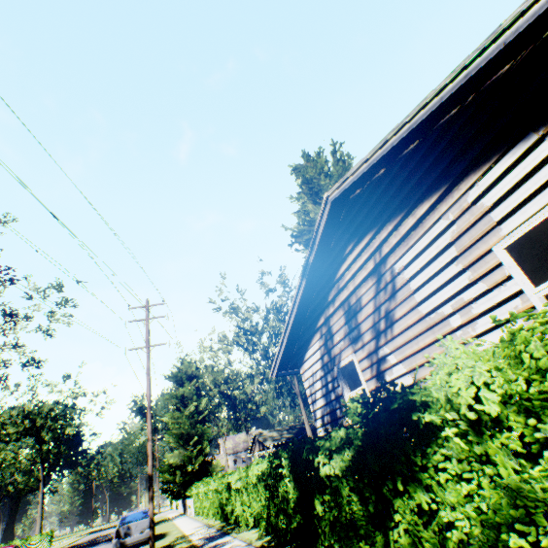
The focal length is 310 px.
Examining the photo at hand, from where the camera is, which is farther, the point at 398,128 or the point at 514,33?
the point at 398,128

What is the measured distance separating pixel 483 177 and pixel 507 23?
176cm

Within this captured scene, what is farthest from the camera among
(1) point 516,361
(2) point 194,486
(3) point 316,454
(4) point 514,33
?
(2) point 194,486

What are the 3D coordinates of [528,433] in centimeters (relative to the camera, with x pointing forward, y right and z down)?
(255, 210, 132)

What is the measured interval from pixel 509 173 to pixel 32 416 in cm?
6442

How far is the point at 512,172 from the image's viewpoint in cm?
409

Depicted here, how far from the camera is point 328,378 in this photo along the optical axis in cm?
849

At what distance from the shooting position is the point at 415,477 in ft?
11.2

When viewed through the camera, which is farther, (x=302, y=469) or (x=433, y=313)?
(x=302, y=469)

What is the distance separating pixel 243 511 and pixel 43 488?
51926mm

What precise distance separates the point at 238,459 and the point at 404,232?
80.7 meters

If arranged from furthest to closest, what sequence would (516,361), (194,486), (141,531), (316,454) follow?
1. (194,486)
2. (141,531)
3. (316,454)
4. (516,361)

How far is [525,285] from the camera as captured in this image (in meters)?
3.98

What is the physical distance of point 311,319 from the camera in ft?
30.6

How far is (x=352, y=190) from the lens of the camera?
7.08m

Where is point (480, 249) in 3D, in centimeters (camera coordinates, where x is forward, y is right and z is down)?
(451, 301, -36)

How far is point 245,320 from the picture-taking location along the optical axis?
3756cm

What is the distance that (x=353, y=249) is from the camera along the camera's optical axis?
7338mm

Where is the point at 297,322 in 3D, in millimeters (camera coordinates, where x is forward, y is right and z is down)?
(9667, 750, 1495)

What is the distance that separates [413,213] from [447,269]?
1.24 meters

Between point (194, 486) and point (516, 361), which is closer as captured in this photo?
point (516, 361)

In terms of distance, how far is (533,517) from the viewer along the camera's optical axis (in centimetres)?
238

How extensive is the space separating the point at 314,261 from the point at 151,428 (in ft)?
41.3
